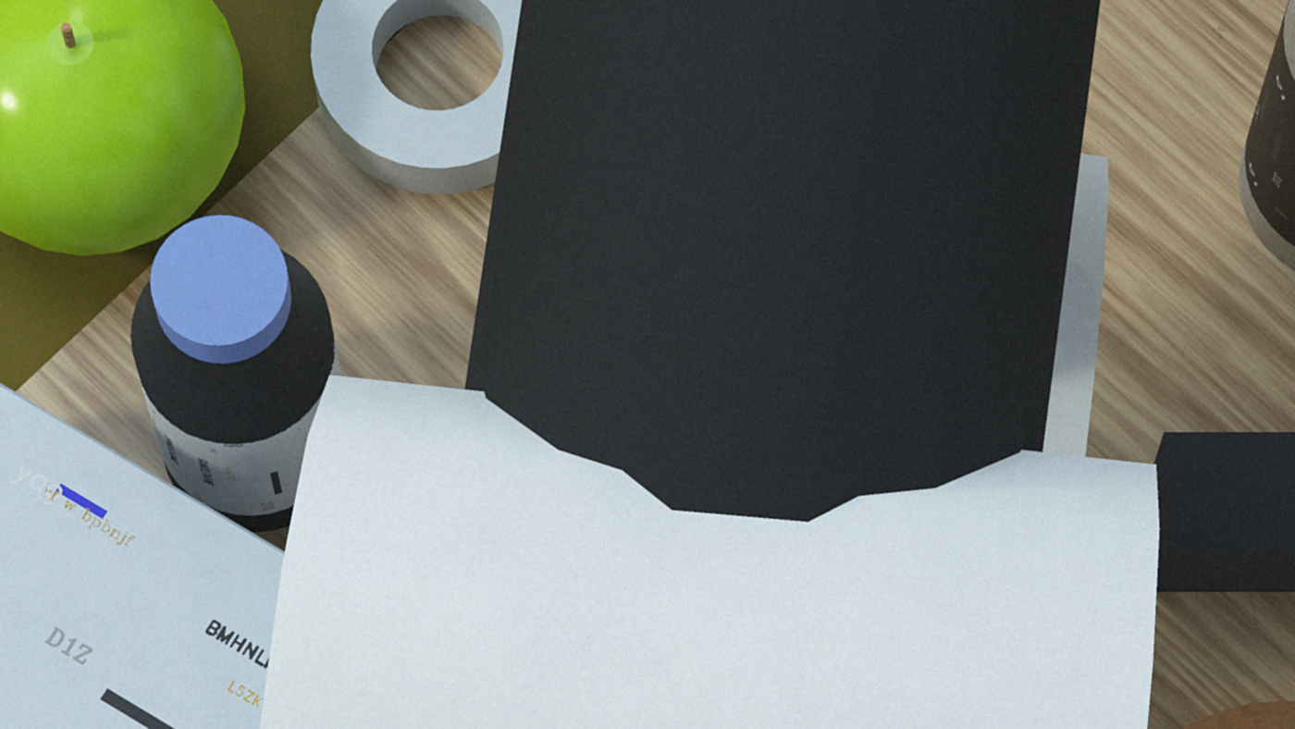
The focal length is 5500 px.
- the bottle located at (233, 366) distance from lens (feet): 4
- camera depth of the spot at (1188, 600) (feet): 4
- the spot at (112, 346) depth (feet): 4
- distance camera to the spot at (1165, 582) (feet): 4
